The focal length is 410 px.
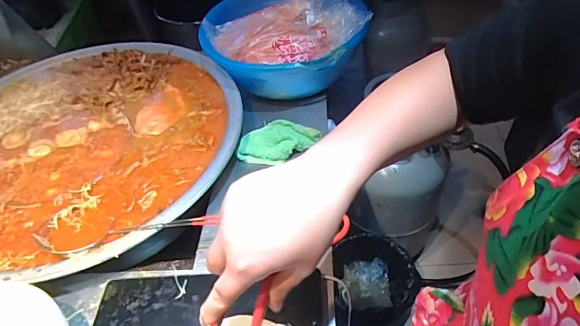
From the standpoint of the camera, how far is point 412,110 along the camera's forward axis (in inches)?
14.19

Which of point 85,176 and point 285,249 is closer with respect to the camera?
point 285,249

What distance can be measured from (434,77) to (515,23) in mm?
94

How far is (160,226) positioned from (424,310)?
37.7 centimetres

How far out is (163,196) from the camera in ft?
2.158

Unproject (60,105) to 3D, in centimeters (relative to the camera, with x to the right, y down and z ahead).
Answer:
(-45.4, -11.4, 84.3)

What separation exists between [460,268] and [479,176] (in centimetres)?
48.3

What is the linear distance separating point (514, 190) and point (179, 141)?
0.606 metres

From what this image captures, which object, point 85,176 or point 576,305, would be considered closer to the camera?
point 576,305

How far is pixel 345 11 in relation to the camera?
2.754 ft

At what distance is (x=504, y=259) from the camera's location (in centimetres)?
23.4

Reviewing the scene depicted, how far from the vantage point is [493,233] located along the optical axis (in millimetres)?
255

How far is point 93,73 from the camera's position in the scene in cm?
90.7

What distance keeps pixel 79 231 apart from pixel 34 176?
6.62 inches

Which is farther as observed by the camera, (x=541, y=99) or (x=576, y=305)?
(x=541, y=99)

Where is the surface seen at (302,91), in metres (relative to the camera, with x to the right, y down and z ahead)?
(0.027, -0.148, 0.834)

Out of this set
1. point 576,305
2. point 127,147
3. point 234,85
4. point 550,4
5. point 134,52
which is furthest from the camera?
point 134,52

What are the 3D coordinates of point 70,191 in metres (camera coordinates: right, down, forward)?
(-0.352, 0.045, 0.684)

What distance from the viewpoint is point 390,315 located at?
1111 mm

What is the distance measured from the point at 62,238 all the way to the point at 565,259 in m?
0.637

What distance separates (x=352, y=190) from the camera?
0.977 feet

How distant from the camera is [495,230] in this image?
0.252 metres

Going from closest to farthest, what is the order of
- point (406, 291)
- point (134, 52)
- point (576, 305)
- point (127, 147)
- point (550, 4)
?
point (576, 305)
point (550, 4)
point (127, 147)
point (134, 52)
point (406, 291)
